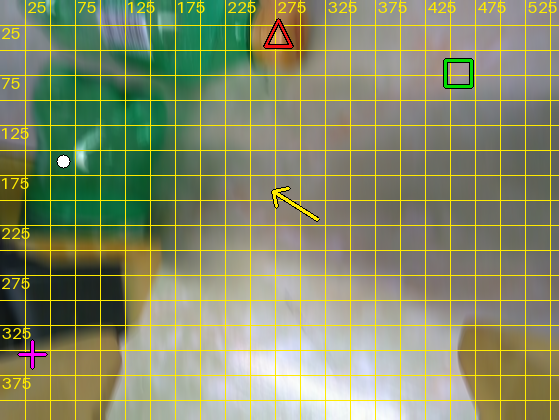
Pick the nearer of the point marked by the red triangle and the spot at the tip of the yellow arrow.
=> The point marked by the red triangle
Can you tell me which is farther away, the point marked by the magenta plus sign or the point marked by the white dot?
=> The point marked by the white dot
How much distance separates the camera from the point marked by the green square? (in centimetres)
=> 14.2 centimeters
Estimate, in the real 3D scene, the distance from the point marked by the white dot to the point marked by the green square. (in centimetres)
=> 17.9 centimeters
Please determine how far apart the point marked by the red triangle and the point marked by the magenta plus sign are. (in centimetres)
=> 14.0 centimeters
